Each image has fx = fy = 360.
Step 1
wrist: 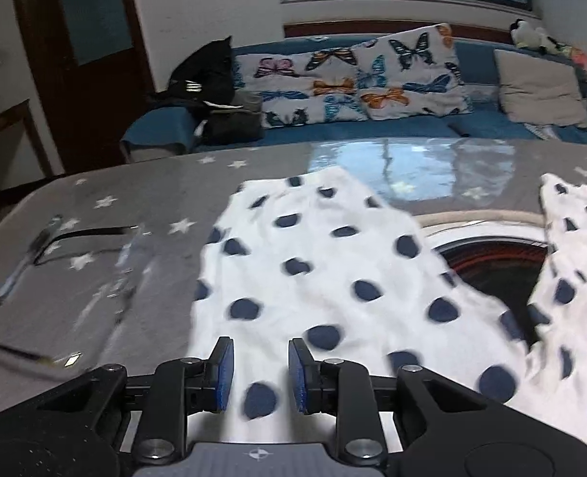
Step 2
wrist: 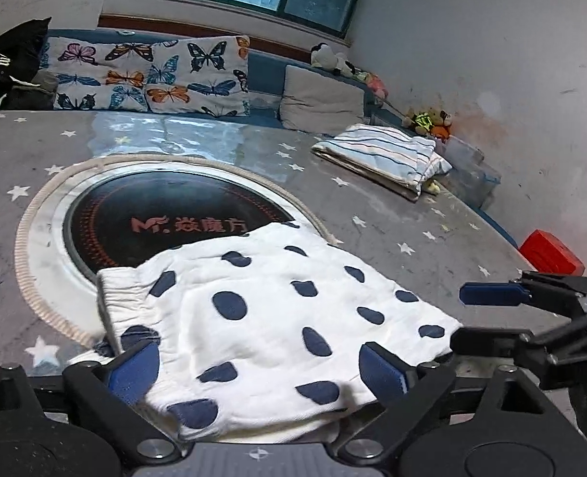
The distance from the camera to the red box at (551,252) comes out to 124.4 centimetres.
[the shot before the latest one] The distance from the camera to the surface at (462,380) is 14.2 centimetres.
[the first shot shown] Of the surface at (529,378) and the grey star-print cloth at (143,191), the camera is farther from the grey star-print cloth at (143,191).
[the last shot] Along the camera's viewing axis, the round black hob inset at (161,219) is 31.7 centimetres out.
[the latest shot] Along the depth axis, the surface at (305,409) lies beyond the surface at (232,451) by 8.8 centimetres.
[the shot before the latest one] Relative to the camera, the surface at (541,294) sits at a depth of 19.2 centimetres.
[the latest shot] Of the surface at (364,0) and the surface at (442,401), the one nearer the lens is the surface at (442,401).
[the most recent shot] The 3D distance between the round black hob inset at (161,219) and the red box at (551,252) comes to 155.0 centimetres.
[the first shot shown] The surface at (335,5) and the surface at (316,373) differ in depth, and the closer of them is the surface at (316,373).
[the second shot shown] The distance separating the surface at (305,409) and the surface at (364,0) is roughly 336.7 centimetres.
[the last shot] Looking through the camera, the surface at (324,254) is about 29.8 centimetres away.
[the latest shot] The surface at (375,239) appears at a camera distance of 41.4 centimetres.
